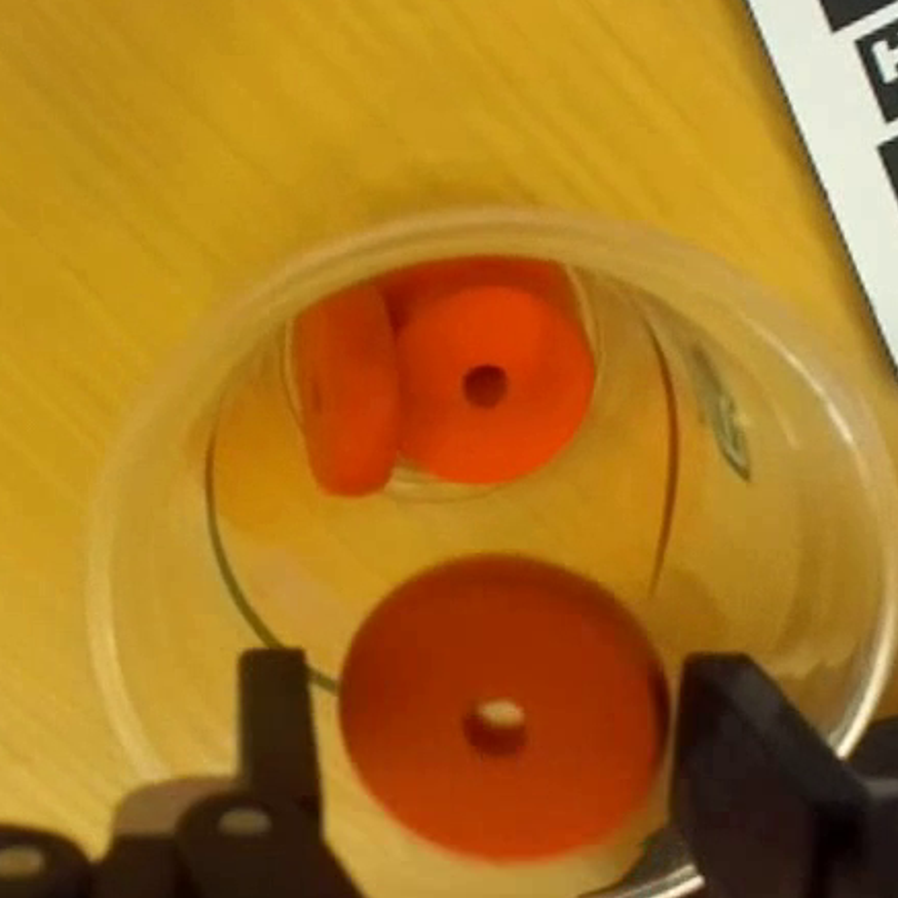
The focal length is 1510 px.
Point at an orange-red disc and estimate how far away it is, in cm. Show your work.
Pixel: (344, 333)
Opposite edges: (299, 398), (399, 386)
Size in pixels = √((399 − 299)² + (398 − 386)²) = 101 px
Real size ≈ 1.6 cm
Distance from the camera = focal length × real size / size in pixels = 1510 × 1.6 / 101 = 23.9 cm
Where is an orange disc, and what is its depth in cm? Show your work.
Pixel: (498, 679)
Opposite edges: (340, 707), (664, 707)
Size in pixels = 664 − 340 = 324 px
Real size ≈ 3.5 cm
Distance from the camera = focal length × real size / size in pixels = 1510 × 3.5 / 324 = 16.3 cm
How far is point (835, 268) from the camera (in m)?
0.26
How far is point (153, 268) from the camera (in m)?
0.27
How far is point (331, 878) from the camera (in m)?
0.12
